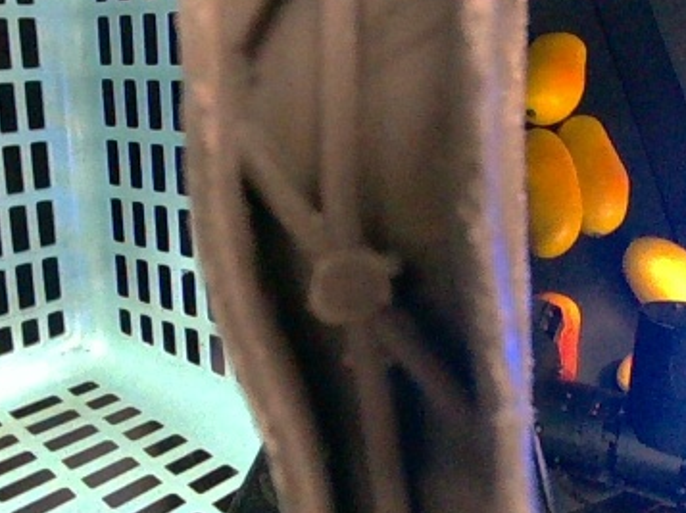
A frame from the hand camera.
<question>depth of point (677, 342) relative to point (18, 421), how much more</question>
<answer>The gap is 78 millimeters.</answer>
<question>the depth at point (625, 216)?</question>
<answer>Roughly 775 millimeters from the viewpoint.</answer>
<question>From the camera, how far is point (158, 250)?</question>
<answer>Roughly 322 millimeters from the viewpoint.</answer>
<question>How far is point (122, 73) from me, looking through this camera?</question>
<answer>It's about 309 millimeters away.</answer>
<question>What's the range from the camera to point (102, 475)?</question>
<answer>Somewhere near 292 millimeters.</answer>
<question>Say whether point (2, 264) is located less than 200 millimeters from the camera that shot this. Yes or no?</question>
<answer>No.</answer>
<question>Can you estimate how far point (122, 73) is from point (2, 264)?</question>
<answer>About 100 millimeters apart.</answer>
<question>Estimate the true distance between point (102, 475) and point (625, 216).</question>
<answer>618 millimeters or so.</answer>
